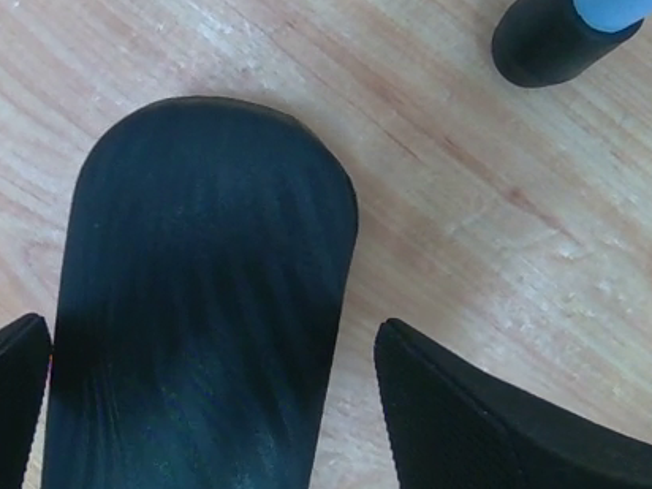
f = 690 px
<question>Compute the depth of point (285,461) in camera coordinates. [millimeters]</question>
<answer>roughly 156 mm</answer>
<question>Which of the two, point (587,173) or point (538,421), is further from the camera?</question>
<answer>point (587,173)</answer>
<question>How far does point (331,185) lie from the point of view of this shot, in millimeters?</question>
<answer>roughly 154 mm</answer>
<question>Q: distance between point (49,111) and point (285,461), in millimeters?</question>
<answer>roughly 101 mm</answer>
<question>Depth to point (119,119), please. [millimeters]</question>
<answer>roughly 161 mm</answer>
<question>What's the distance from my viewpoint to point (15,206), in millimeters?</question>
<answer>roughly 165 mm</answer>
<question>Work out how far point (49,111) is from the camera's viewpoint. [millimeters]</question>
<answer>roughly 160 mm</answer>
